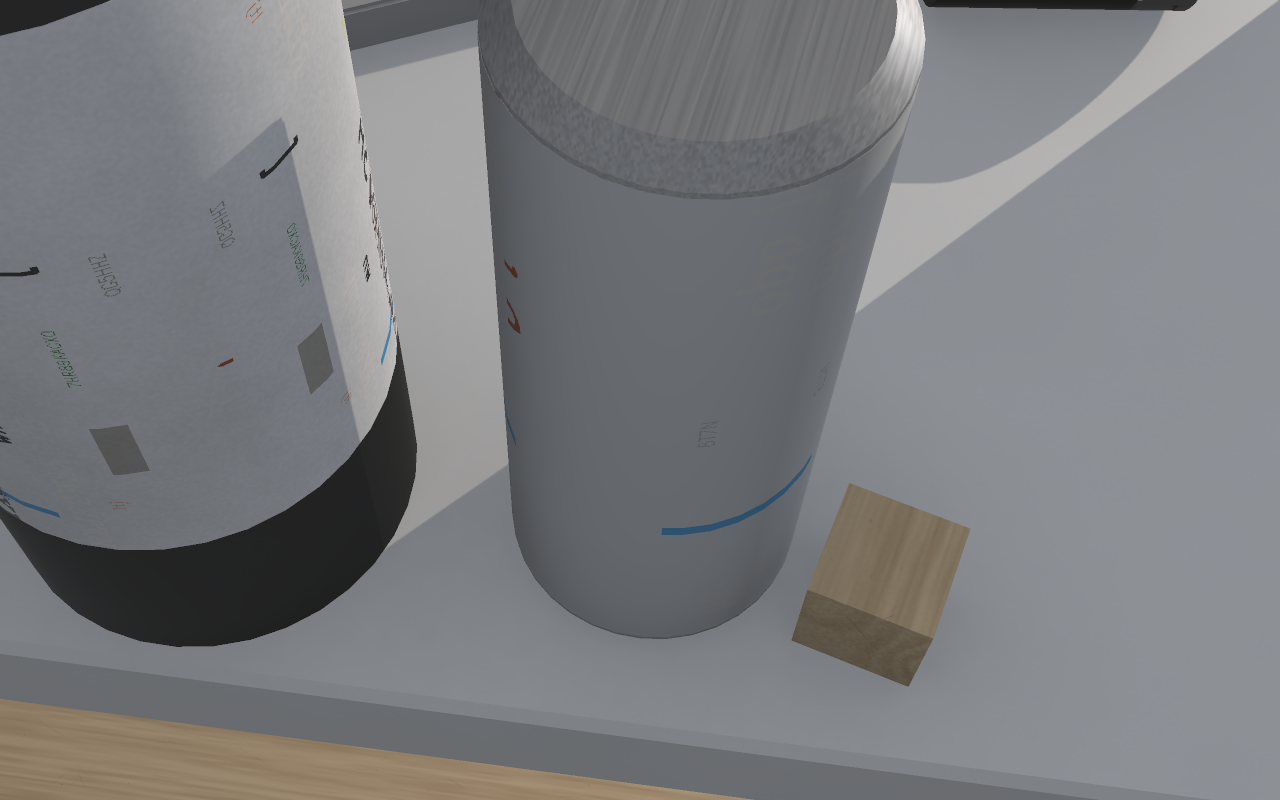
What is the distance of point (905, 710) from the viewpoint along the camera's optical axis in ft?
0.901

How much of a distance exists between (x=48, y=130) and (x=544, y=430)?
88 millimetres

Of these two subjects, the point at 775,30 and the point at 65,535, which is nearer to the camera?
the point at 775,30

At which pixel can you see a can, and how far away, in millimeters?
[679, 278], 181 millimeters

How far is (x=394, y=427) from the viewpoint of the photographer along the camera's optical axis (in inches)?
10.58

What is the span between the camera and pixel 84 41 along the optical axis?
154mm

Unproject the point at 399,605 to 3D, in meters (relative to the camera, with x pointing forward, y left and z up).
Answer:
(0.281, 0.044, -0.038)

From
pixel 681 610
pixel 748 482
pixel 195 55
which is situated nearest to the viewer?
pixel 195 55

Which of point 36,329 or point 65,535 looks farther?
point 65,535

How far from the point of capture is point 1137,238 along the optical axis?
1.091 feet

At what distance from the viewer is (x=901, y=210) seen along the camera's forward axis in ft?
1.096

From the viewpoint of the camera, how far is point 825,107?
0.170 metres

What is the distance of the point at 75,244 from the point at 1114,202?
0.235 meters

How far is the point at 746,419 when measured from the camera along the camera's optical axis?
213mm

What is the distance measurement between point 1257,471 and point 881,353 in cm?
7.7

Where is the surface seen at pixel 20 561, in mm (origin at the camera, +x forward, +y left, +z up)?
(283, 114, -30)

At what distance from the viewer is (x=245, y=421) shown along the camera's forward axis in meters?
0.221

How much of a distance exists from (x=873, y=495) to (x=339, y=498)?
93 mm
